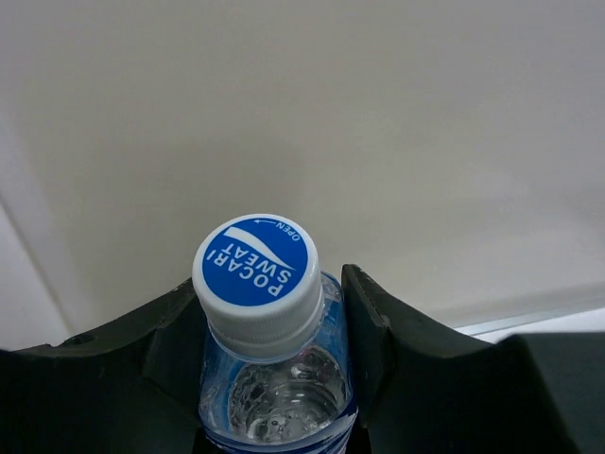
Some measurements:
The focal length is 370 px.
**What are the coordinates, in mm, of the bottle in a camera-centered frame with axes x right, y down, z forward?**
(-8, 49, 110)

